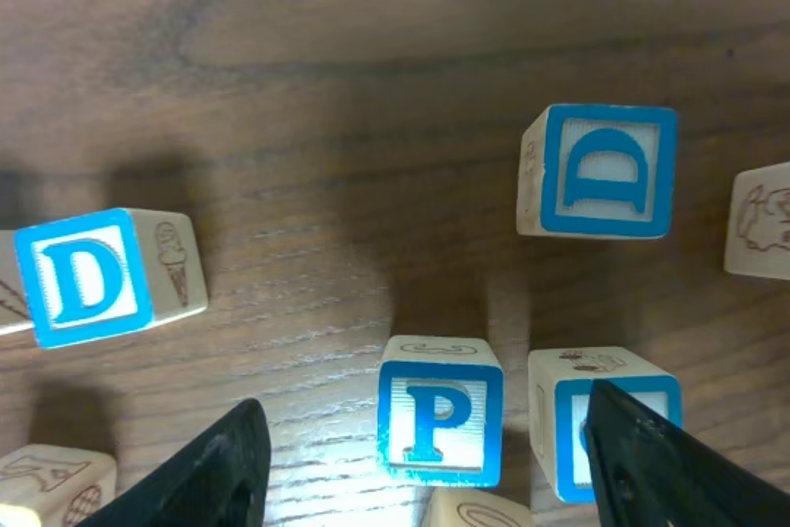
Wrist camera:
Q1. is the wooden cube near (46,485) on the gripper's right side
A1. no

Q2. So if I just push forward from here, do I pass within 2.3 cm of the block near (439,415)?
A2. yes

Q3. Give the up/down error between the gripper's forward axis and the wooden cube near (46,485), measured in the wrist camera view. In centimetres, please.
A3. 3.7 cm down

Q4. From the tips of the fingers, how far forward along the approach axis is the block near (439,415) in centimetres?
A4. approximately 1.6 cm

